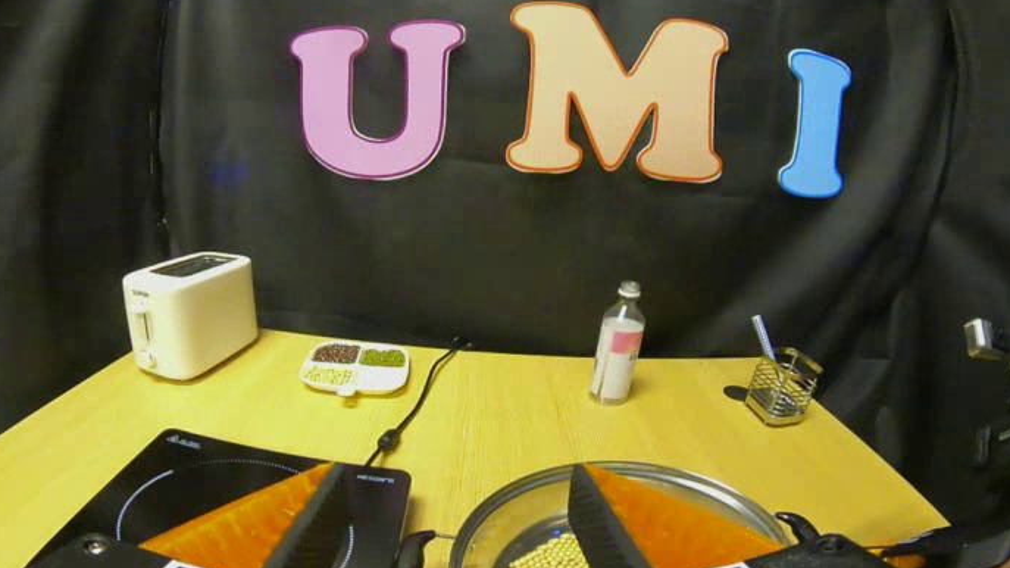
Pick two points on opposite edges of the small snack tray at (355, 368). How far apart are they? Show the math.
Real size ≈ 16.0 cm
Opposite edges: (302, 368), (409, 368)
Size in the image = 409 - 302 = 107 px
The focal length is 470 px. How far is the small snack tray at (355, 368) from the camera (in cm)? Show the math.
Depth = focal length × real size / size in the image = 470 × 16.0 / 107 = 70.3 cm
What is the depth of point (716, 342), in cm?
77.1
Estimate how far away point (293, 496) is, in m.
0.12
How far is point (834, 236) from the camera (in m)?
0.67
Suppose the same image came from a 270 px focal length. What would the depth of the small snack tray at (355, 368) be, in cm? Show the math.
Depth = focal length × real size / size in the image = 270 × 16.0 / 107 = 40.4 cm
